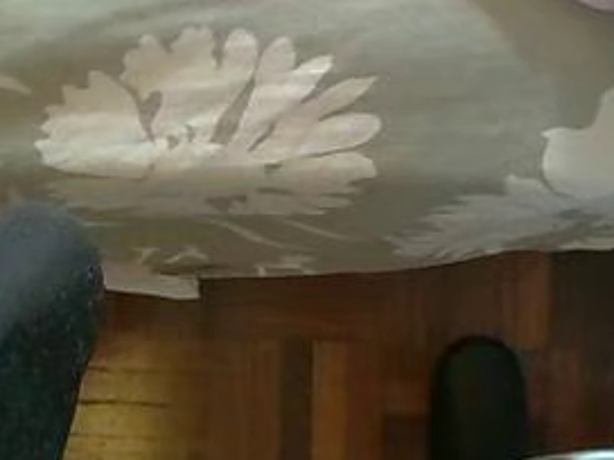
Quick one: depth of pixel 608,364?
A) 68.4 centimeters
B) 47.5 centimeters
A
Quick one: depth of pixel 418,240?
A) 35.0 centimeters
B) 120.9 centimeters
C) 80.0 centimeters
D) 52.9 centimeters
A
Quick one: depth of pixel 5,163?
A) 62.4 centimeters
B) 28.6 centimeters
B
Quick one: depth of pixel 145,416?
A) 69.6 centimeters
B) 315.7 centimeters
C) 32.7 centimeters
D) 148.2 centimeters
A
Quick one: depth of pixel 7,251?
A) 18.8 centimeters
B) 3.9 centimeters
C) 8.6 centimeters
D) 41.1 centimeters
C
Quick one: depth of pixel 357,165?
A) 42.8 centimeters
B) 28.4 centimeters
B
